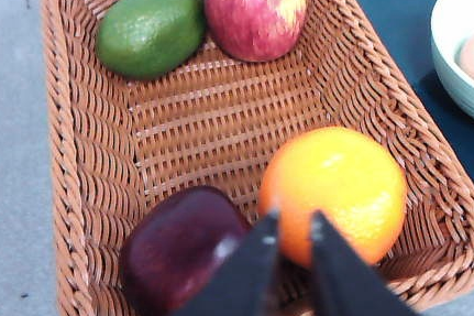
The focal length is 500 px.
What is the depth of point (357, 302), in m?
0.084
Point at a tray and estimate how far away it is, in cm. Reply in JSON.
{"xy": [132, 142], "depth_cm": 31.9}
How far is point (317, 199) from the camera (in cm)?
23.6
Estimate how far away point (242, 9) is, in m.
0.317
